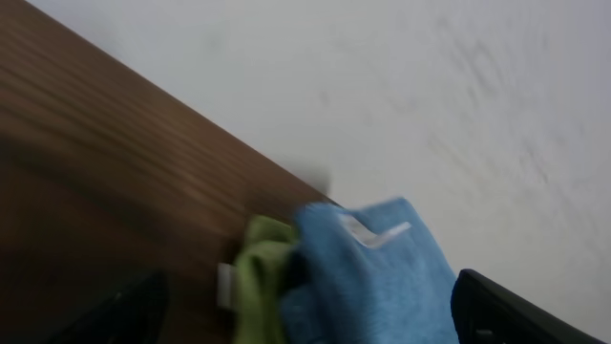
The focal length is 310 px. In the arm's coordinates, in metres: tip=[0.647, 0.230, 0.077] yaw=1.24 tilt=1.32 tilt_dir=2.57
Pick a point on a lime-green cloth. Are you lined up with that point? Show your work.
Lime-green cloth: at (270, 240)
Spot straight below the gripper: (179, 339)
Gap right in the picture ≈ 0.029 m
Gap up in the picture ≈ 0.054 m
Picture right, in the arm's axes = (cos(yaw), sin(yaw)) = (cos(1.24), sin(1.24)) = (0.325, 0.946)
Picture up, in the arm's axes = (-sin(yaw), cos(yaw)) = (-0.946, 0.325)
Move = gap right * picture right + gap up * picture up = 0.029 * (0.325, 0.946) + 0.054 * (-0.946, 0.325) = (-0.042, 0.045) m
New position = tip + move = (0.647, 0.230) + (-0.042, 0.045) = (0.605, 0.275) m
Length of the move = sqrt((-0.042)^2 + 0.045^2) = 0.062 m
Lined up (within 0.02 m)? 0.062 >= 0.02, so no
